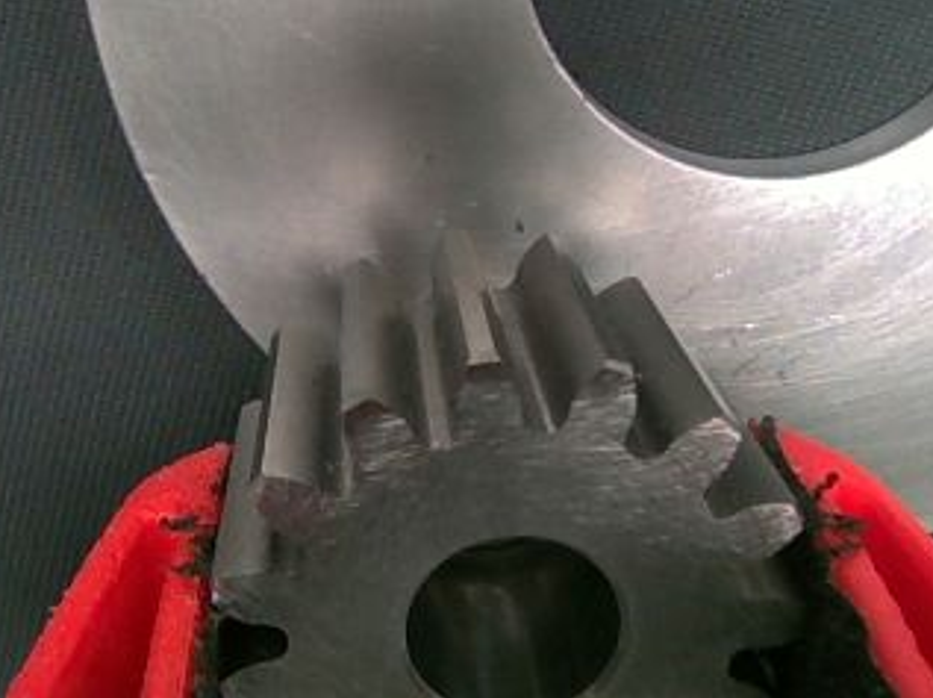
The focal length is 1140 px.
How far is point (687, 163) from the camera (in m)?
0.113
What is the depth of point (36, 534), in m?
0.136
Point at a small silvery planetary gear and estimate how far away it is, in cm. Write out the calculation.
Location: (504, 528)
Opposite edges: (228, 493), (798, 613)
Span in the image = √((798 − 228)² + (613 − 493)²) = 582 px
Actual span ≈ 4.0 cm
Depth = focal length × actual span / span in the image = 1140 × 4.0 / 582 = 7.8 cm
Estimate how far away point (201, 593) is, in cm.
7.5
